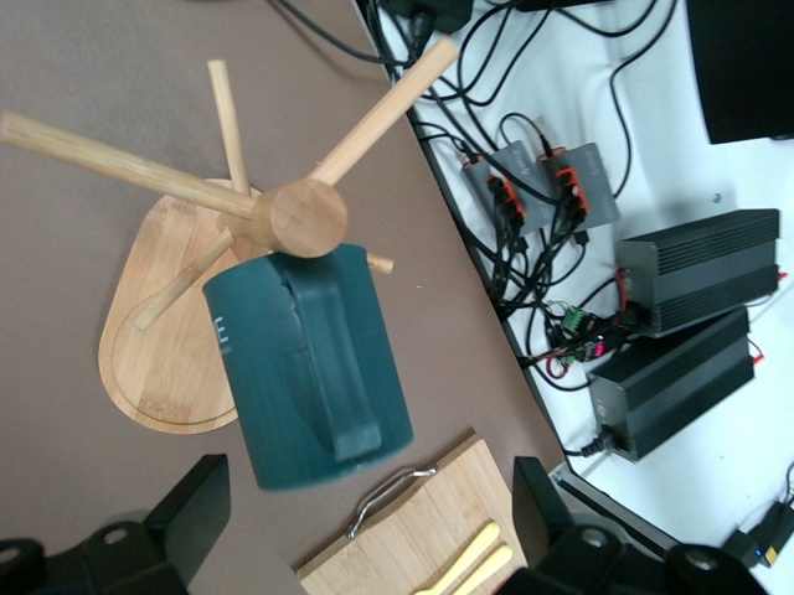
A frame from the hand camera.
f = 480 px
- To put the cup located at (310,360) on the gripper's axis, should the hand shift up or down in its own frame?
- up
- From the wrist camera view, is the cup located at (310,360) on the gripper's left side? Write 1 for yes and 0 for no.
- 1
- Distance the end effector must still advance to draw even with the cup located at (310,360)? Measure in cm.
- ~2.1 cm
